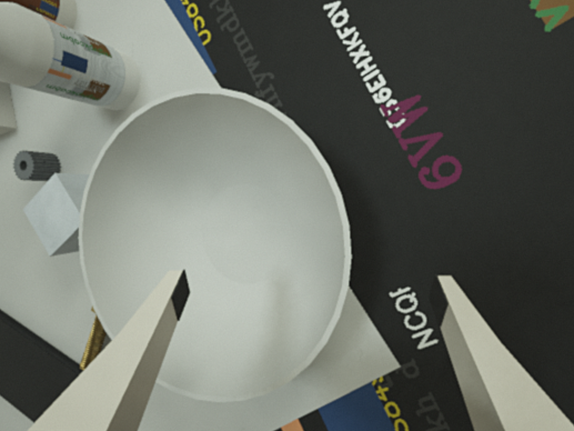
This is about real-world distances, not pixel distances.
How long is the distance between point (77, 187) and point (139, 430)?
20.1 cm

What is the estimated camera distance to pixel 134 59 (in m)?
0.284

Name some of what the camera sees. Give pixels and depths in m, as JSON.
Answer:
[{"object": "bolt", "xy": [93, 342], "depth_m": 0.299}, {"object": "bowl", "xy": [228, 234], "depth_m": 0.260}, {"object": "bottle", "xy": [41, 53], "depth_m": 0.214}, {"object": "phone", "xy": [14, 360], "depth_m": 0.343}, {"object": "block", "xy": [58, 212], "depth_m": 0.264}, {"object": "gear", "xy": [36, 166], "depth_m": 0.300}]

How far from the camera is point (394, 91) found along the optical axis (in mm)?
216

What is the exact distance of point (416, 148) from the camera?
0.214 meters

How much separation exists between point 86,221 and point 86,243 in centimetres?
1.4

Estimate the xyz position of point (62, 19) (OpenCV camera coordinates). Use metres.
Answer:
(-0.180, -0.158, 0.294)

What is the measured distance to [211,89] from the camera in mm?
193

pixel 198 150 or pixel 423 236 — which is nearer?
pixel 423 236

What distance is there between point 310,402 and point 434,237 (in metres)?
0.140

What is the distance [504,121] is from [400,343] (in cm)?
14.6

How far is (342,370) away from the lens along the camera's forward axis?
0.240 m

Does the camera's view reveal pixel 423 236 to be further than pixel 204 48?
No

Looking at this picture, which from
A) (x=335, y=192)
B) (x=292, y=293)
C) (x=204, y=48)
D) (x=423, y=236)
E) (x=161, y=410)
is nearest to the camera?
(x=335, y=192)

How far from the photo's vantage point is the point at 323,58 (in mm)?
231

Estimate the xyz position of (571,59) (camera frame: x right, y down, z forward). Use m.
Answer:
(0.152, -0.084, 0.182)

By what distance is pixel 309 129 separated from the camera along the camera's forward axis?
0.238 meters

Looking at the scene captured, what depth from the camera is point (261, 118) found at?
0.202 m
